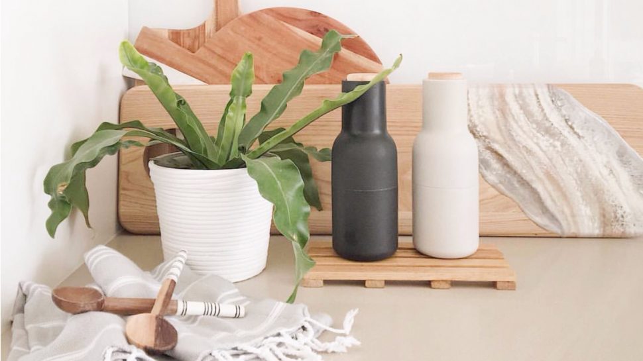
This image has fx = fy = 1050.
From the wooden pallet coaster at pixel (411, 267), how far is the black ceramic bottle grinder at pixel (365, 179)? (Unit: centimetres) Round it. Approx. 11 centimetres.
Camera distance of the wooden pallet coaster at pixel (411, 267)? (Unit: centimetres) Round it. Approx. 113 centimetres.
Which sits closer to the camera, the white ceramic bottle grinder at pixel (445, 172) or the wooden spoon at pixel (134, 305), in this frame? The wooden spoon.
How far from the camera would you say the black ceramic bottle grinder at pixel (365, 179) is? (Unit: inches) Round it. Approx. 44 inches.
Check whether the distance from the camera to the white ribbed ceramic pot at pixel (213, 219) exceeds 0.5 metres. Yes.
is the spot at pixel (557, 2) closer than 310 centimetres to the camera Yes.
